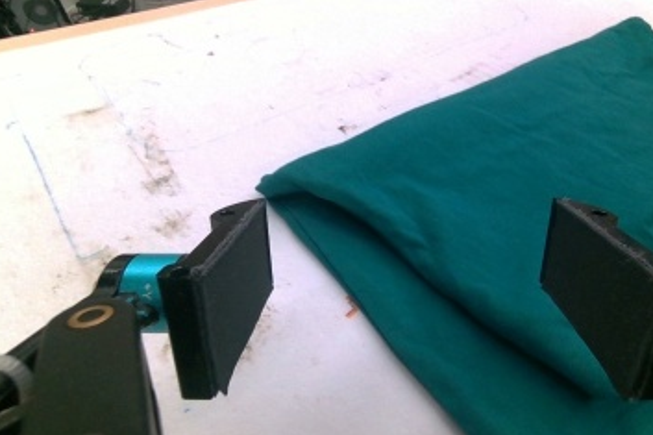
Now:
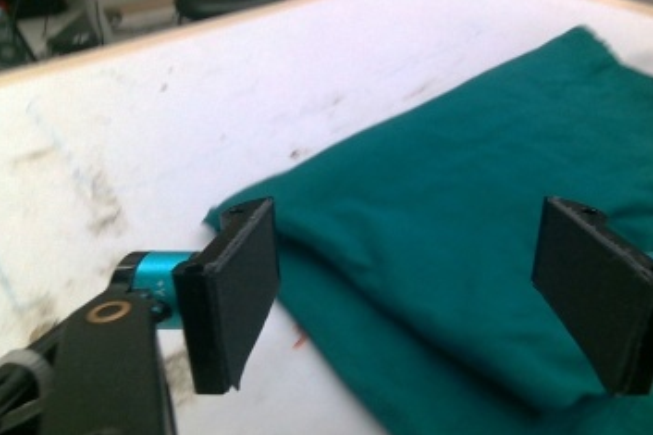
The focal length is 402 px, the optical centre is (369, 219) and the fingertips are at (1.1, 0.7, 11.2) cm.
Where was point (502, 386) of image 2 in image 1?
[554, 369]
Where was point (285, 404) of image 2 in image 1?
[338, 370]
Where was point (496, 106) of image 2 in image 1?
[548, 94]
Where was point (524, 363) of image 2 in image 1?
[577, 348]
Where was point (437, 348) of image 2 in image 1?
[489, 329]
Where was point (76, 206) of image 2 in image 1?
[131, 164]
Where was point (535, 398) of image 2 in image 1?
[588, 383]
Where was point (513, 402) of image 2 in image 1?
[564, 385]
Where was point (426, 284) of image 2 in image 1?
[478, 264]
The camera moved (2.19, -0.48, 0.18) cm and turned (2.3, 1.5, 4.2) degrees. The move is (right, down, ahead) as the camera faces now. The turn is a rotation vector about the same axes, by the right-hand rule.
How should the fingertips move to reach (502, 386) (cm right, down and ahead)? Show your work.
Match in image 1: (554, 369)
Lens distortion: small
Corrected for the turn = (554, 369) rotated by (-2.3, -1.5, -4.2) degrees = (555, 372)
Disparity in x = 555 - 502 = 53 px
Pixels from centre = 555 - 369 = 186 px
Depth = (focal length * move right - pixels from centre * move ahead) / disparity = (402 * 2.19 - 186 * 0.18) / 53 = (880.38 - 33.48) / 53 = 846.9 / 53 = 16.0 cm
Right of the camera = (x - centre x) * depth / focal length = (502 - 369) * 16.0 / 402 = 5.3 cm
Down from the camera = (y - centre y) * depth / focal length = (386 - 219) * 16.0 / 402 = 6.6 cm
Offset = (right, down, depth) - fingertips = (5.3, 6.6, 16.0) - (1.1, 0.7, 11.2) = (4.2, 5.9, 4.8) cm
Would the fingertips close on that exact spot? no
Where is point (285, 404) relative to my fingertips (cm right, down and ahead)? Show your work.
Match in image 1: (338, 370)
Lens distortion: small
Corrected for the turn = (338, 370) rotated by (-2.3, -1.5, -4.2) degrees = (339, 391)
Disparity in x = 339 - 285 = 54 px
Pixels from centre = 339 - 369 = -30 px
Depth = (focal length * move right - pixels from centre * move ahead) / disparity = (402 * 2.19 - (-30) * 0.18) / 54 = (880.38 - (-5.4)) / 54 = 885.78 / 54 = 16.4 cm
Right of the camera = (x - centre x) * depth / focal length = (285 - 369) * 16.4 / 402 = -3.4 cm
Down from the camera = (y - centre y) * depth / focal length = (404 - 219) * 16.4 / 402 = 7.5 cm
Offset = (right, down, depth) - fingertips = (-3.4, 7.5, 16.4) - (1.1, 0.7, 11.2) = (-4.5, 6.8, 5.2) cm
Would the fingertips close on that exact spot? no
